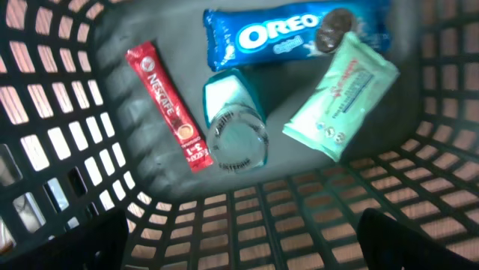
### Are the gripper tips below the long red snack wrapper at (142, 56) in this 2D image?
yes

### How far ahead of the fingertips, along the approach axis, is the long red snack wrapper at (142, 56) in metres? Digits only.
0.202

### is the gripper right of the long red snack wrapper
yes

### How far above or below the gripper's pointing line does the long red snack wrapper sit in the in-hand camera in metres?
up: 0.033

